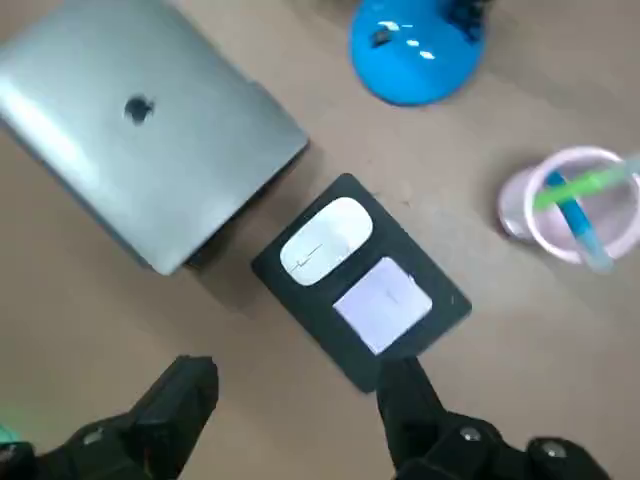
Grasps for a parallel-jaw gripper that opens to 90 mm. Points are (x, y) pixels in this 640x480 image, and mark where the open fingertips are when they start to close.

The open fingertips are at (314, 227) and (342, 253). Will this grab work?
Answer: No

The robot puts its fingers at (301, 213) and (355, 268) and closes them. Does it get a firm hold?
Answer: Yes

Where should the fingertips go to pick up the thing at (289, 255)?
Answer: [[305, 214], [348, 268]]

